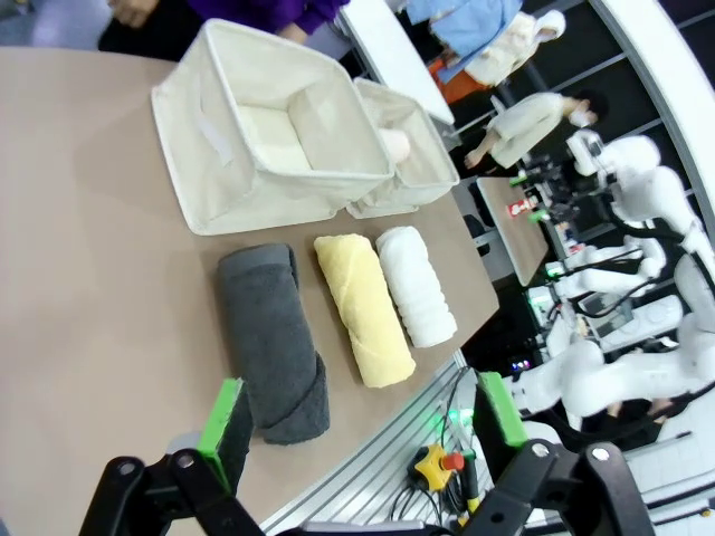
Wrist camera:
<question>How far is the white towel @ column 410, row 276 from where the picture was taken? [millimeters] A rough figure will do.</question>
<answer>Approximately 663 mm.</answer>
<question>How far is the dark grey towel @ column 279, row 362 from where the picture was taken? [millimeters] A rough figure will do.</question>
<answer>Approximately 384 mm.</answer>
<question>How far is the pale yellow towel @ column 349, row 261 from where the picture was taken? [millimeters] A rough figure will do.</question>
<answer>Approximately 546 mm.</answer>
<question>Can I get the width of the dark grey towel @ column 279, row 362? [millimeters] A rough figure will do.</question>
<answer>Approximately 83 mm.</answer>
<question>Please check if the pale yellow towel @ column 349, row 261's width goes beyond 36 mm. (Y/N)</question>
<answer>Y.</answer>
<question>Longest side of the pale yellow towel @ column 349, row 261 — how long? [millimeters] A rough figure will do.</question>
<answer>Approximately 212 mm.</answer>
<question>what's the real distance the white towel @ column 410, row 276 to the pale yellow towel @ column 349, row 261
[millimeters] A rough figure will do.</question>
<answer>Approximately 155 mm.</answer>
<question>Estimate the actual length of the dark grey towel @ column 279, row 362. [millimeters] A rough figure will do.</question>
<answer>Approximately 199 mm.</answer>
